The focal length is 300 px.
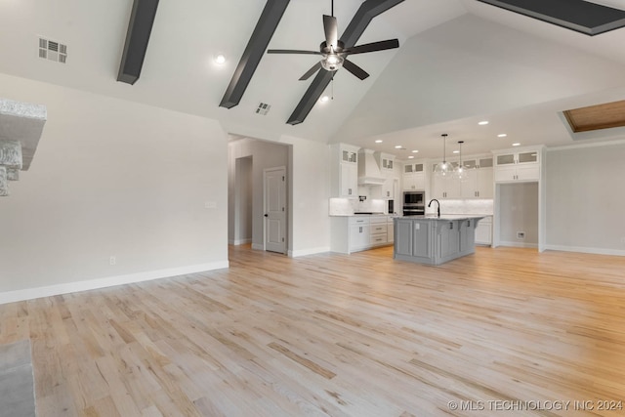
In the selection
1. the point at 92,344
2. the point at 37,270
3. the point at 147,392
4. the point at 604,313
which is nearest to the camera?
the point at 147,392

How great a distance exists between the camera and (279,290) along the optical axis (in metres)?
4.25

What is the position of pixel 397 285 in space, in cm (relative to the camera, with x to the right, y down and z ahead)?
(126, 114, 448)

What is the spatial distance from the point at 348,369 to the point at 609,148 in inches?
351

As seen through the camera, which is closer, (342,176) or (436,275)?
(436,275)

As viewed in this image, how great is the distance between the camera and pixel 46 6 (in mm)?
3385

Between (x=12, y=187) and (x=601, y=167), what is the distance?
11.3 m

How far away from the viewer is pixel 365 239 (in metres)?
8.06

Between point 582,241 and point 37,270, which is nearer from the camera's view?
point 37,270

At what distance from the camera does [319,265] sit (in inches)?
239

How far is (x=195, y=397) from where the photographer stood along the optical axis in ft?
6.15

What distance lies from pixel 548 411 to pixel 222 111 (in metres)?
5.65

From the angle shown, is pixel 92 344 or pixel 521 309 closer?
pixel 92 344

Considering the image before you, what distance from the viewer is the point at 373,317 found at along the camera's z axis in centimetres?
321

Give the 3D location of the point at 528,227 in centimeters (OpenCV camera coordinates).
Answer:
(610, 52, 858)

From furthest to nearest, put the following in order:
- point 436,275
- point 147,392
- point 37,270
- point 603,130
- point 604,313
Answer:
1. point 603,130
2. point 436,275
3. point 37,270
4. point 604,313
5. point 147,392

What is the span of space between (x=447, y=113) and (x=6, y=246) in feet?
22.3

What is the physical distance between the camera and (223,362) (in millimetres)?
2299

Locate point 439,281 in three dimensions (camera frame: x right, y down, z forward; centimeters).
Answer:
(197, 113, 470)

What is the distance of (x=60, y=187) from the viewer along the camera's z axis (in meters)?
4.08

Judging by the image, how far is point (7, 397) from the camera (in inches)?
62.5

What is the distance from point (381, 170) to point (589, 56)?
536cm

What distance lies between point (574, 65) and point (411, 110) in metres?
2.44
